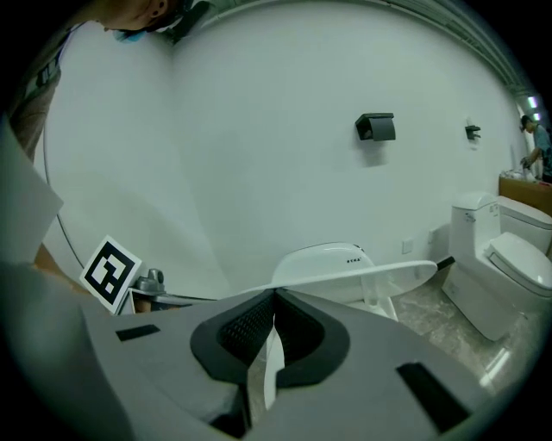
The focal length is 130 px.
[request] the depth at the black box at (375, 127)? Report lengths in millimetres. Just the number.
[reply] 413
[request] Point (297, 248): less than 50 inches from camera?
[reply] yes
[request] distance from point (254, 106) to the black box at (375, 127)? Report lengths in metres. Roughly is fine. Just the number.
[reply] 0.61
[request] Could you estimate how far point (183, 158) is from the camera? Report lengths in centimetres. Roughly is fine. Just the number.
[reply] 72
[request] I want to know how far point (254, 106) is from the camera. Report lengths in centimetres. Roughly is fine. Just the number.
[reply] 56
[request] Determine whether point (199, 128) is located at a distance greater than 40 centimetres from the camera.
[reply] yes
